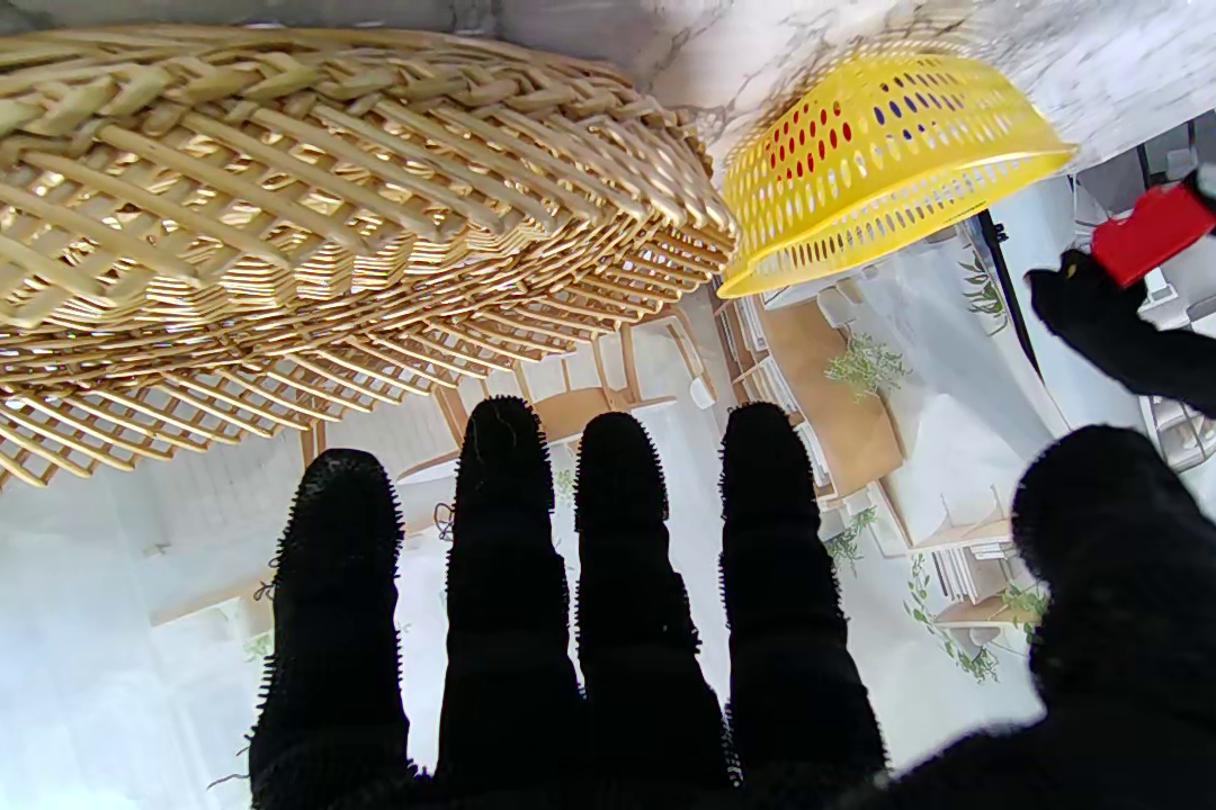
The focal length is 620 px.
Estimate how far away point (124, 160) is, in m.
0.119
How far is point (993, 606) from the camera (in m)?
1.082
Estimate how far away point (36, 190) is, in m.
0.115
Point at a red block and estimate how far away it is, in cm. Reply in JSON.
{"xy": [1151, 234], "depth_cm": 23.0}
